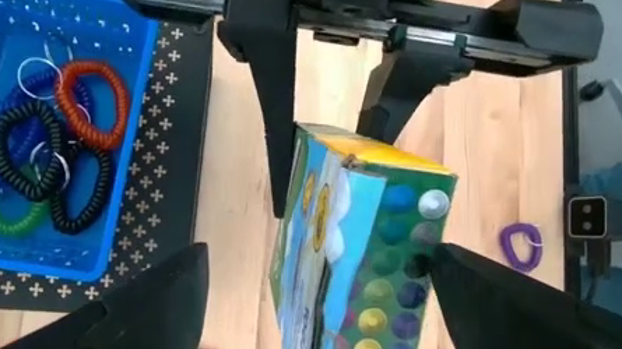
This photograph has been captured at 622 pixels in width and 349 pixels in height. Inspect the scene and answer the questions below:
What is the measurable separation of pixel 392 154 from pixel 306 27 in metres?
0.10

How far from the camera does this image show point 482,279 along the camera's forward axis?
0.278 feet

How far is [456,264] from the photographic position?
95mm

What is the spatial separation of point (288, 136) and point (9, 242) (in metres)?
0.18

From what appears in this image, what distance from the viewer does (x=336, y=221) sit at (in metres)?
0.10

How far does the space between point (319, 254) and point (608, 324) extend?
0.06 m

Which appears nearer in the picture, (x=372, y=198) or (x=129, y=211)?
(x=372, y=198)

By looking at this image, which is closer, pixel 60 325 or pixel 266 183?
pixel 60 325

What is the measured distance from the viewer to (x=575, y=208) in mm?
500

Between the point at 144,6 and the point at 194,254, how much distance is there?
144 millimetres

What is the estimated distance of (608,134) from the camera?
1.52 meters

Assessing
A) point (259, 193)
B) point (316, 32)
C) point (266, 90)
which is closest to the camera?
point (266, 90)

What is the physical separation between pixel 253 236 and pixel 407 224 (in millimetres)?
340

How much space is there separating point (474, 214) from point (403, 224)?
0.42 m

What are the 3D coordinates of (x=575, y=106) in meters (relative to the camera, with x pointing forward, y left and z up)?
(0.543, -0.306, 0.078)

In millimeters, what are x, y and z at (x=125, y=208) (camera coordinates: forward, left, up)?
(280, 118, -22)

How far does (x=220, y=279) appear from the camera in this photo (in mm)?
417

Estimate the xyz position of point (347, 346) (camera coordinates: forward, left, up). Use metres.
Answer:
(0.107, -0.009, -0.041)

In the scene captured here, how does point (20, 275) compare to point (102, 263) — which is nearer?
point (102, 263)

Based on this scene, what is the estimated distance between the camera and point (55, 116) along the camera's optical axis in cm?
25.4

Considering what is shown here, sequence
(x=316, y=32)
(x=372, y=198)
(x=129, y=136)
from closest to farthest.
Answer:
(x=372, y=198)
(x=316, y=32)
(x=129, y=136)

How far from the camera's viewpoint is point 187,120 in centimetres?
29.8

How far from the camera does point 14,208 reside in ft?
0.84
